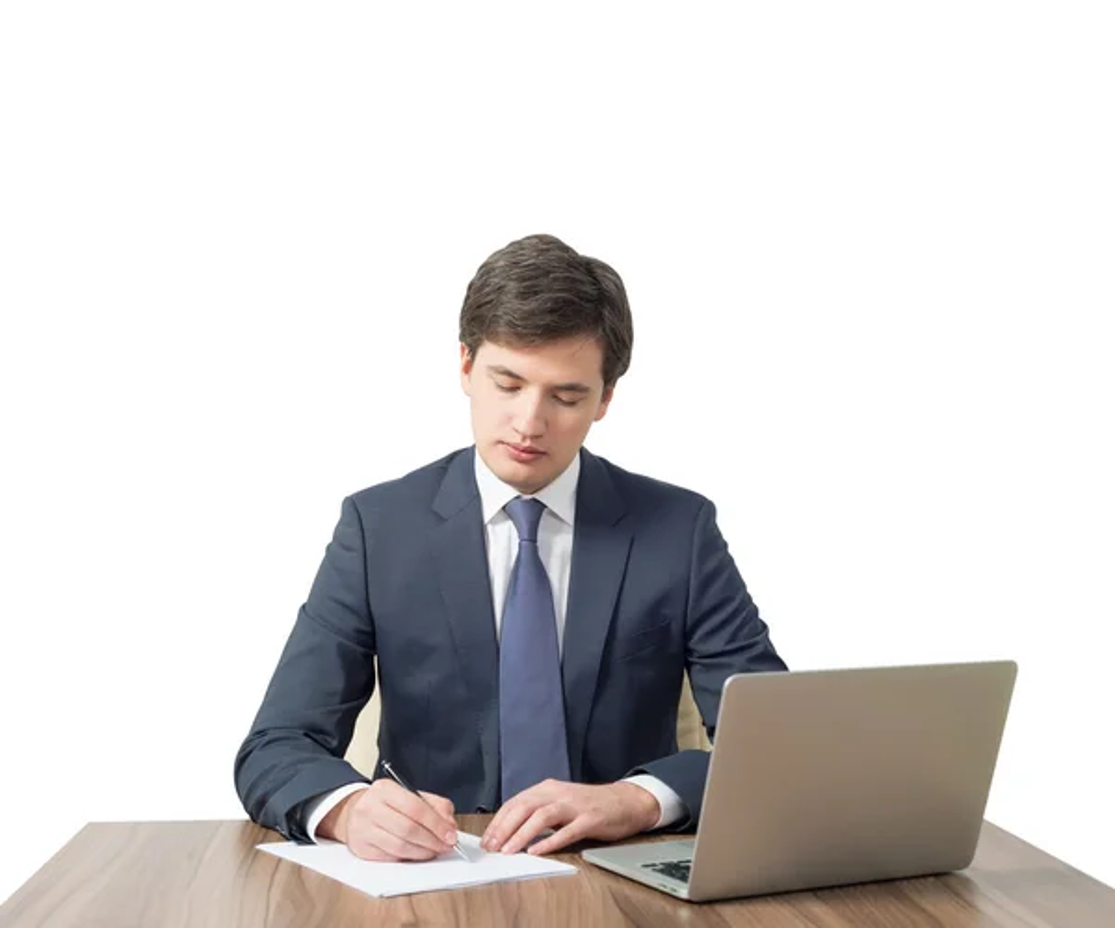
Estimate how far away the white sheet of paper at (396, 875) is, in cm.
200.0
